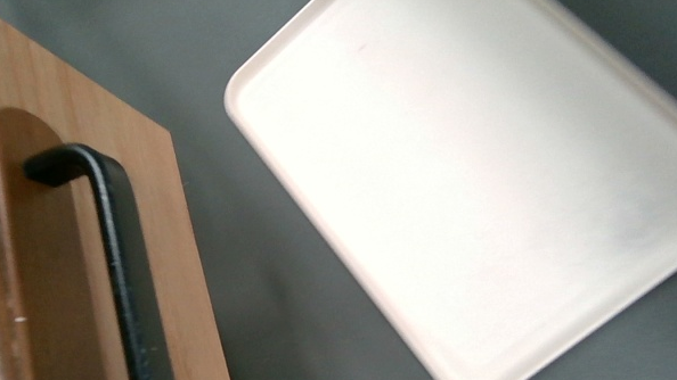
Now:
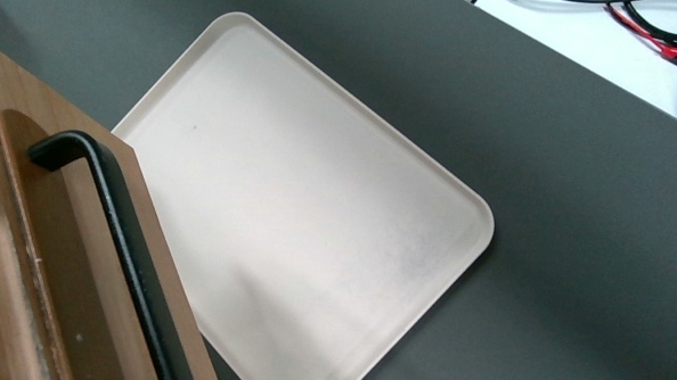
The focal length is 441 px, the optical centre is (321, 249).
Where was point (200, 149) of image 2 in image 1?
[367, 74]
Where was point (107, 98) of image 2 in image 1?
[257, 7]
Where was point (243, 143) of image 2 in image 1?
[421, 71]
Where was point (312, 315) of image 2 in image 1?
[494, 279]
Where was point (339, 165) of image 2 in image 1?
[542, 106]
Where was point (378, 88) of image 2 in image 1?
[604, 13]
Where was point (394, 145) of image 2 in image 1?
[619, 86]
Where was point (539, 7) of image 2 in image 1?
out of view
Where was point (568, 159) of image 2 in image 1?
out of view
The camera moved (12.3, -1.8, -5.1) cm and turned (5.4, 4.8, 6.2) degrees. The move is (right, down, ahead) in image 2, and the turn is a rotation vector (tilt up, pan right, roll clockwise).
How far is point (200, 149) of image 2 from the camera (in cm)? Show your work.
Same point in image 1: (367, 74)
Lens distortion: small
With the camera's turn undone = (367, 74) rotated by (-5.4, -4.8, -6.2) degrees = (313, 119)
Disparity in x = 313 - 200 = 113 px
Pixels from centre = 313 - 321 = -8 px
Depth = (focal length × move right - pixels from centre × move ahead) / disparity = (441 × 12.3 - (-8) × (-5.1)) / 113 = (5424.3 - 40.8) / 113 = 5383.5 / 113 = 47.6 cm
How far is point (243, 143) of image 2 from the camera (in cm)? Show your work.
Same point in image 1: (421, 71)
Lens distortion: small
With the camera's turn undone = (421, 71) rotated by (-5.4, -4.8, -6.2) degrees = (364, 112)
Disparity in x = 364 - 243 = 121 px
Pixels from centre = 364 - 321 = 43 px
Depth = (focal length × move right - pixels from centre × move ahead) / disparity = (441 × 12.3 - 43 × (-5.1)) / 121 = (5424.3 - (-219.3)) / 121 = 5643.6 / 121 = 46.6 cm
